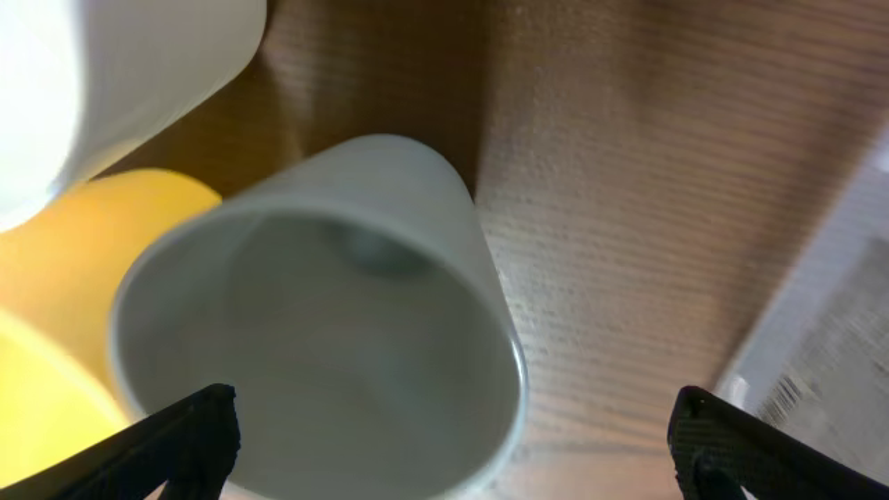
L/R of the yellow cup at (70, 252) w.r.t. gripper - Left
fingers to the yellow cup at (70, 252) forward along the tool axis - 21 millimetres
